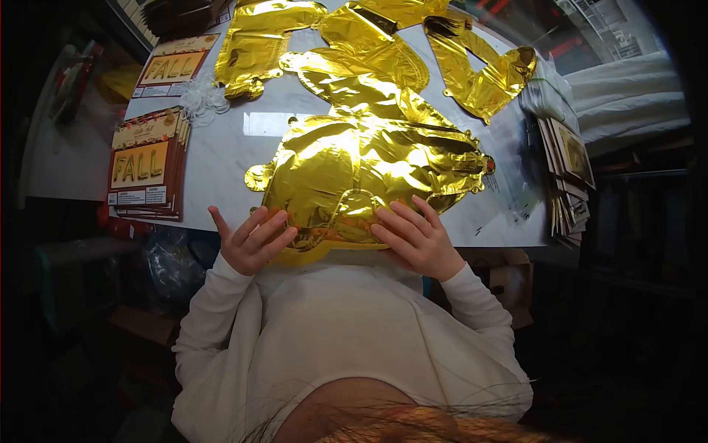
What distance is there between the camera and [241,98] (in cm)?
31.1

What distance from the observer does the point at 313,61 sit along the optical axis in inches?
12.78

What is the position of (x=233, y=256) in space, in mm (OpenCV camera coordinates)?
(-185, 63, 297)

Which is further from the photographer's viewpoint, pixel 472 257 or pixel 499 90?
pixel 472 257

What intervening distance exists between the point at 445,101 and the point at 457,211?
0.716ft

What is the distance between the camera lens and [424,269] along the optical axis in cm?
33.2

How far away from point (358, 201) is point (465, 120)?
27.8 centimetres

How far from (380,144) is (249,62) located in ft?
0.938

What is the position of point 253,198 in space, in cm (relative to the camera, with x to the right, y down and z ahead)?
(-16.0, -2.3, 32.2)

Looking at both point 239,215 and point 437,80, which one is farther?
point 437,80

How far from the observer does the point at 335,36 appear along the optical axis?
338 mm

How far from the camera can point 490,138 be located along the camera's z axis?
1.333ft

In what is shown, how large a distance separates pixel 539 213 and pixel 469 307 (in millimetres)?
323

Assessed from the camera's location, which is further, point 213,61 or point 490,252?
point 490,252

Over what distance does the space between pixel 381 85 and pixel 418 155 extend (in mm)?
139

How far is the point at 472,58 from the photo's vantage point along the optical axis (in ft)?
1.306

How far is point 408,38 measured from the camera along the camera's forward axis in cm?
37.2

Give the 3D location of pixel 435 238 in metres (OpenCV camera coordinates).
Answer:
(0.116, 0.037, 0.324)

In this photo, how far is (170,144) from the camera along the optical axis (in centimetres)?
27.0

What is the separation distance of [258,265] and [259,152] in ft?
0.563

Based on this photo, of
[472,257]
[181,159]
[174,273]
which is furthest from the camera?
[472,257]

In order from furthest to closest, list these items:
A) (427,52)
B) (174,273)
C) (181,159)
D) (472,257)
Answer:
(472,257)
(174,273)
(427,52)
(181,159)

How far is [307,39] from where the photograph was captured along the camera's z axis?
33.1cm
